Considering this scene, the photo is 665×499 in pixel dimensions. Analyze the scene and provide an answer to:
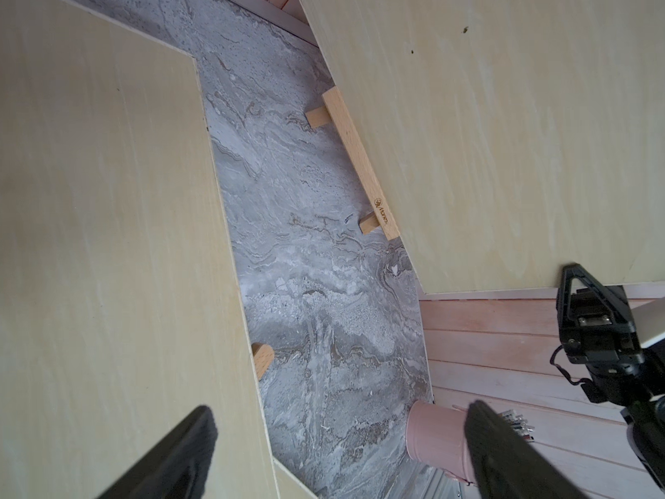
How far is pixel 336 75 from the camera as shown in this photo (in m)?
0.317

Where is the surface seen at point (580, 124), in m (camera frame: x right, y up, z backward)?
(0.216, 0.102, -0.238)

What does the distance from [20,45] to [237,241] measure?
0.165 metres

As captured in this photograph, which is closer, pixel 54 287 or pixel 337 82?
pixel 54 287

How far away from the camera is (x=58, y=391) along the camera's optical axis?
132 mm

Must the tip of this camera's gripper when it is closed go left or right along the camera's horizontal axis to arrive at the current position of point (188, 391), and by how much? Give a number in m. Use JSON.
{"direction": "left", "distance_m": 0.091}

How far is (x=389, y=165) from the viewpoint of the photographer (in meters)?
0.342

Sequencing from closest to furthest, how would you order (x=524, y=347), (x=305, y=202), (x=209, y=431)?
(x=209, y=431)
(x=305, y=202)
(x=524, y=347)

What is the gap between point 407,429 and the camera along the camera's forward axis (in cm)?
47.4

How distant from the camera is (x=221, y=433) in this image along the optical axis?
0.589 feet

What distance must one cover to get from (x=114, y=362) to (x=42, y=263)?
57 mm

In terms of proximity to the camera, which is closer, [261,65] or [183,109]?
[183,109]

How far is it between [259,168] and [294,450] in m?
0.280

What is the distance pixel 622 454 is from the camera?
453mm

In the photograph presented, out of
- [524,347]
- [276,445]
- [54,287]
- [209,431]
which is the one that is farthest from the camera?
[524,347]

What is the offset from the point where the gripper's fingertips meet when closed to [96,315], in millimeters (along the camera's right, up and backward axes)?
(-126, 20, -55)

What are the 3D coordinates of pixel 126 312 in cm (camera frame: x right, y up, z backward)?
(-11.4, -3.3, -15.9)

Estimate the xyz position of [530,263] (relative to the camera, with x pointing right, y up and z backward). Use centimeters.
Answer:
(23.2, -1.6, -32.0)

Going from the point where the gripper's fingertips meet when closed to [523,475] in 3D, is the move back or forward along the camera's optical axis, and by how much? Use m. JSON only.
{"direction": "back", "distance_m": 0.032}

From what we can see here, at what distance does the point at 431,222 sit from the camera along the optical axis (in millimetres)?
358

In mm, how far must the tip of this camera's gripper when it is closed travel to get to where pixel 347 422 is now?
315

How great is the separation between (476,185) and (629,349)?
0.224 m

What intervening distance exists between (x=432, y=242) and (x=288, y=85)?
0.846 feet

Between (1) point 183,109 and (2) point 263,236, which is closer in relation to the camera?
(1) point 183,109

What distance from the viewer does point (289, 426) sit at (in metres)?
0.293

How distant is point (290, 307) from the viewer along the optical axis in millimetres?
309

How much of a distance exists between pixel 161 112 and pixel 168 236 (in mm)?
84
